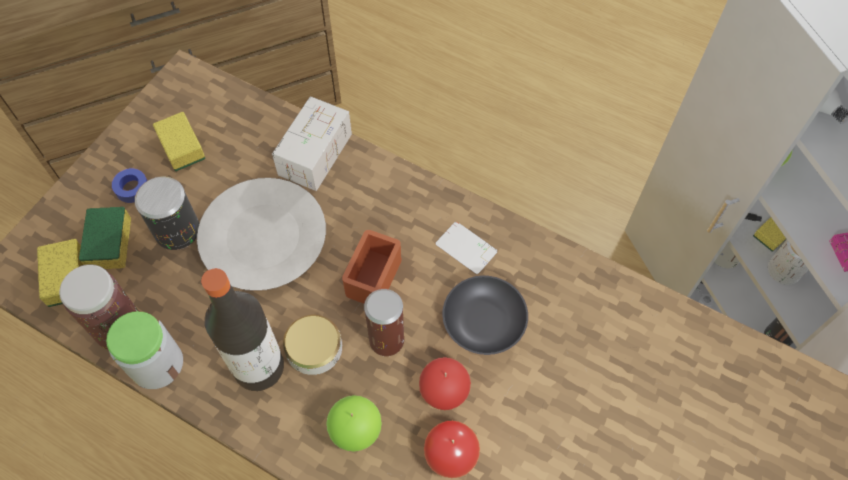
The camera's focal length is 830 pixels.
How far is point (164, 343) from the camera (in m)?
1.148
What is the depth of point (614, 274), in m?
1.311
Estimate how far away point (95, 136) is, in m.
2.254
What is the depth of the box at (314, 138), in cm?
138.0
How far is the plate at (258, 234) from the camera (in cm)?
132.4
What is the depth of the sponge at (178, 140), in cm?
144.1
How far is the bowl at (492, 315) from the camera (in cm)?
126.0
